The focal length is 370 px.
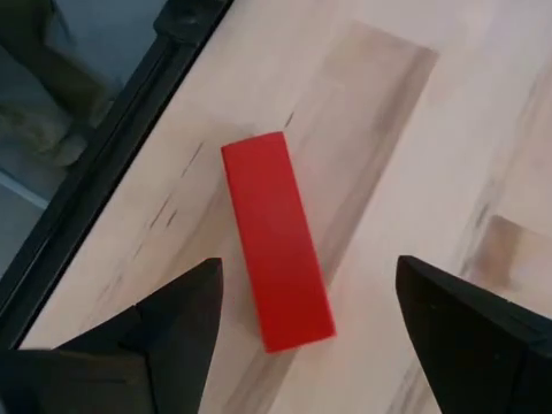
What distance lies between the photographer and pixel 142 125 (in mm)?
159

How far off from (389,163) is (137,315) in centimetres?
11.3

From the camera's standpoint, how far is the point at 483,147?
0.15 m

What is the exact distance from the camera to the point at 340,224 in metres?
0.15

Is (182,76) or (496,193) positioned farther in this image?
(182,76)

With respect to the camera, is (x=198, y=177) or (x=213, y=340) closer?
(x=213, y=340)

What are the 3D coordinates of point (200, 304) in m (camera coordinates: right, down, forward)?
(-0.017, 0.022, 0.084)

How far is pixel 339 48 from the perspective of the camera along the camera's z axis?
16.3 cm

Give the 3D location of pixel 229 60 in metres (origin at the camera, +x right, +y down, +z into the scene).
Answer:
(-0.021, -0.065, 0.166)

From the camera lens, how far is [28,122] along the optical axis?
2.062 feet

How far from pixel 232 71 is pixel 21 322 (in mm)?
133

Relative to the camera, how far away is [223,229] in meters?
0.15

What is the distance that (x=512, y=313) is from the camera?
0.228 ft

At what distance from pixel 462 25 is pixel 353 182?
0.286 ft

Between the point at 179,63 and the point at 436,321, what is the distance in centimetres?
14.4

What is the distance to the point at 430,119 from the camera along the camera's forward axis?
6.03 inches

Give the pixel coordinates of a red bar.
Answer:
[276,242]

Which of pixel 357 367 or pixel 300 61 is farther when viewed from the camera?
pixel 300 61
